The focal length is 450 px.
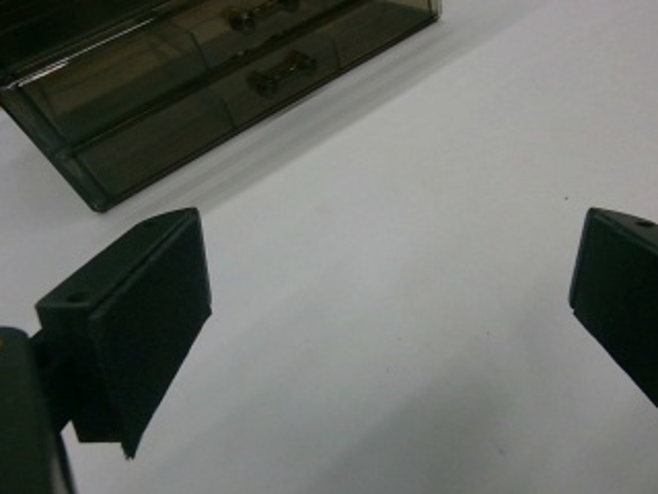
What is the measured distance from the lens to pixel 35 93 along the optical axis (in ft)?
0.615

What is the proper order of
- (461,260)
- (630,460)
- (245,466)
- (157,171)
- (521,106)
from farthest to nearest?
(157,171)
(521,106)
(461,260)
(245,466)
(630,460)

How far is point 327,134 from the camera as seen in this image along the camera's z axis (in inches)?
8.99

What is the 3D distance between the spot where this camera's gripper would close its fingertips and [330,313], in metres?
0.052

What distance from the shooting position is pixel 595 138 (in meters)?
0.177

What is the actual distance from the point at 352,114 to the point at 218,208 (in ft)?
0.283

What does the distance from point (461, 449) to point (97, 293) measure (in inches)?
3.74

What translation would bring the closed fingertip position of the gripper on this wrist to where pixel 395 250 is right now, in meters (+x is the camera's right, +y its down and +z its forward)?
(0.008, -0.001, 0.056)

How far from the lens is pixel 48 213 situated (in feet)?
0.807

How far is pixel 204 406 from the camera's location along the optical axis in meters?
0.144

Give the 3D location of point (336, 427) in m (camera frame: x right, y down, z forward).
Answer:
(0.002, 0.052, 0.128)

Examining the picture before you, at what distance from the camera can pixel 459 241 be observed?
0.527 feet

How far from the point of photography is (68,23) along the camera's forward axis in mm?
183

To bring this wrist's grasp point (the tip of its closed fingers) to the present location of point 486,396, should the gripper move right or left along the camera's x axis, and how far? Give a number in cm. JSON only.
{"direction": "right", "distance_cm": 2.6}

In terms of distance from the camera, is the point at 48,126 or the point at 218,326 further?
the point at 48,126

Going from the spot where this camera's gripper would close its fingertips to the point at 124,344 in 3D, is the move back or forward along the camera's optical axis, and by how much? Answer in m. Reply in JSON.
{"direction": "back", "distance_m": 0.037}

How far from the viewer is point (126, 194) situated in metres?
0.231

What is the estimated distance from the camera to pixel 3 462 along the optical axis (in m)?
0.048

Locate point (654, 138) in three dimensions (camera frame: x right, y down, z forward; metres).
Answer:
(0.131, -0.043, 0.169)

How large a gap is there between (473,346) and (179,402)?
9.5 cm

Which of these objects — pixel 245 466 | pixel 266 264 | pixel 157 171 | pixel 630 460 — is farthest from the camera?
pixel 157 171

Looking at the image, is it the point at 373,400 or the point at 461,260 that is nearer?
the point at 373,400

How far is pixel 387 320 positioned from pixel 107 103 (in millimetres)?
157

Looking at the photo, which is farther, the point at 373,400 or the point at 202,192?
the point at 202,192

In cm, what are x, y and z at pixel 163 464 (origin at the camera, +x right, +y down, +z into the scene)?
(-4.9, 6.4, 13.5)

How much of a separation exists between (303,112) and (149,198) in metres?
0.093

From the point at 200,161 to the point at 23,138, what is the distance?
163mm
